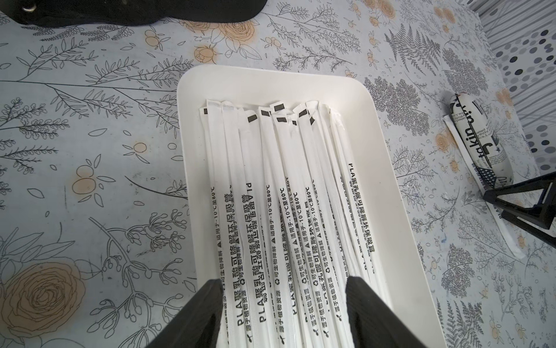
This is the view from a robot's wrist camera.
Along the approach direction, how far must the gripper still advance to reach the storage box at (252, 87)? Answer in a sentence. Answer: Depth-wise, along the approach, the storage box lies in front of the fingers by 12.5 cm.
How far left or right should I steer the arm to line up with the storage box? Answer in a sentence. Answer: The lateral offset of the storage box from the gripper fingertips is 2.5 cm left.
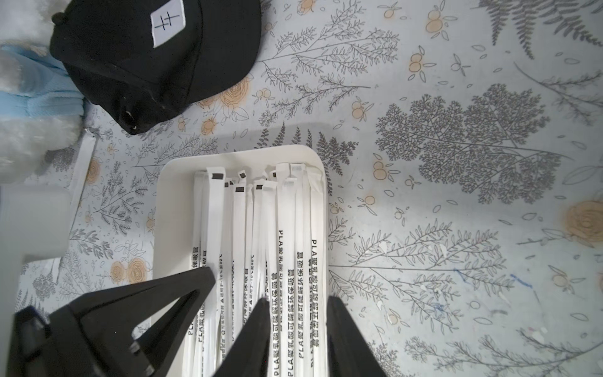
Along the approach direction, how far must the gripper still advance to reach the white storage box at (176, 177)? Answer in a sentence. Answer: Depth-wise, along the approach, the white storage box lies in front of the fingers by 15.8 cm.
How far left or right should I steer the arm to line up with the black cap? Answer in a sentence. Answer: The lateral offset of the black cap from the gripper fingertips is 16.8 cm left.
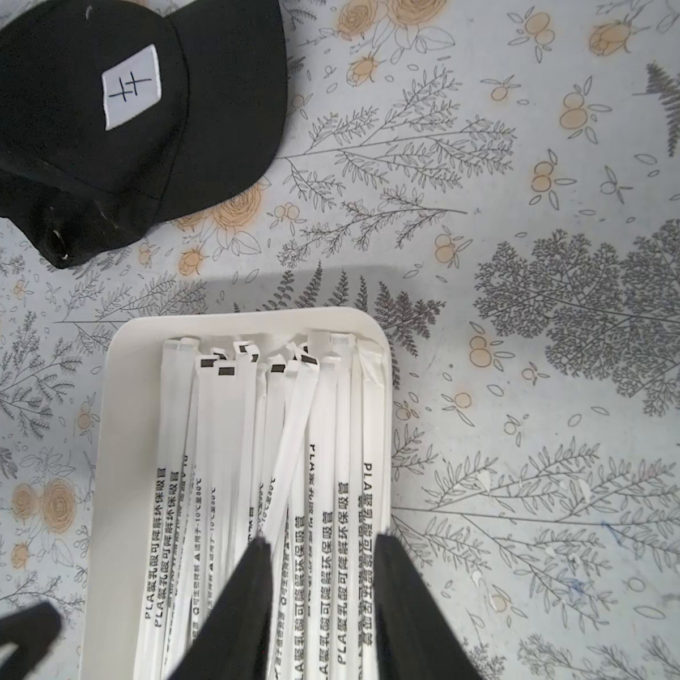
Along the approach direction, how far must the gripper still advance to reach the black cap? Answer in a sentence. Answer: Depth-wise, along the approach, the black cap lies in front of the fingers by 25.0 cm.
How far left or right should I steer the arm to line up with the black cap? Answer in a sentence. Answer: The lateral offset of the black cap from the gripper fingertips is 15.3 cm left.
